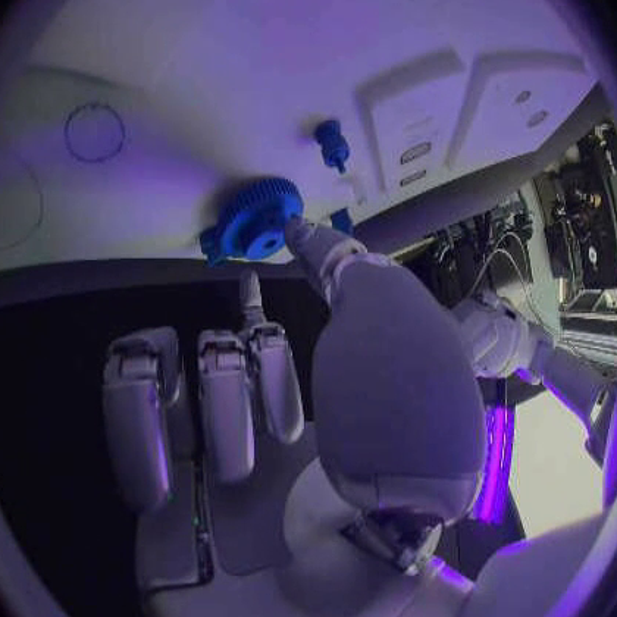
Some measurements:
(1) camera to pixel <318, 154> distance pls
Use millimetres. No need to be exact.
Solution: Approximately 108mm.
(2) Which one is closer up, pixel <415, 137> or pixel <200, 232>?
Solution: Pixel <415, 137>.
(3) i need the depth for pixel <419, 152>
Use millimetres. No need to be exact.
Solution: Approximately 117mm.
(4) how far away is pixel <373, 99> from pixel <415, 137>
Use millimetres. No need to be exact.
Solution: Approximately 47mm.
(5) how far away is pixel <200, 232> from pixel <419, 152>
Use millimetres. No need to be exact.
Solution: Approximately 172mm.
(6) Compute the depth of pixel <373, 99> in camera coordinates. Use millimetres. No need to be exact.
Solution: Approximately 72mm.
